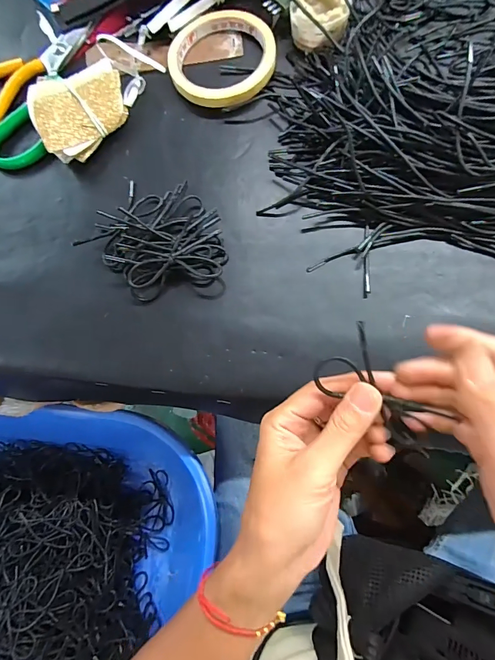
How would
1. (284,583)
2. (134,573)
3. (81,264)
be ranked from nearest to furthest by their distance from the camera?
(284,583)
(81,264)
(134,573)

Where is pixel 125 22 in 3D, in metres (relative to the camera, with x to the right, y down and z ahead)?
(-0.115, -0.290, 0.344)

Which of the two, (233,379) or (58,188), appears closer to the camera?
(233,379)

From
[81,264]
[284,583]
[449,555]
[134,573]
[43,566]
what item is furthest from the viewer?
[134,573]

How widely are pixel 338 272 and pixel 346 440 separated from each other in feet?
0.465

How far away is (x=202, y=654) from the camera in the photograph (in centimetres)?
23.0

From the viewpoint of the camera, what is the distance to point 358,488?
902 millimetres

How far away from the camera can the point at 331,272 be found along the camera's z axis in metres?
0.290

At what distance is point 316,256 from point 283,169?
0.081 meters

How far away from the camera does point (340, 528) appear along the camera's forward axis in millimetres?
375

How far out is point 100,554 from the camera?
0.473 meters

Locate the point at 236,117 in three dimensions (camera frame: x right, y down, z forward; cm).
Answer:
(-1.0, -18.6, 32.0)

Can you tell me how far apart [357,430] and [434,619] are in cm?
23.2

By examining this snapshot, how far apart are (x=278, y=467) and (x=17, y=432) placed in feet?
1.637

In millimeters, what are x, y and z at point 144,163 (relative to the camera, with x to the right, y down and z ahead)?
(-91, -148, 324)

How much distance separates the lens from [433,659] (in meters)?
0.278

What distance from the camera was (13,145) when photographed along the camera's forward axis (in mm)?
342

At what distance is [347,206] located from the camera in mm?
290

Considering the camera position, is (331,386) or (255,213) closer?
(331,386)

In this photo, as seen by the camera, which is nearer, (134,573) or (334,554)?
(334,554)

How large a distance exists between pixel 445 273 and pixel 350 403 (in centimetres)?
14.9

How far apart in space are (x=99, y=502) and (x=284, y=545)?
1.273 ft

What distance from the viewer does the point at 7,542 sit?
453mm
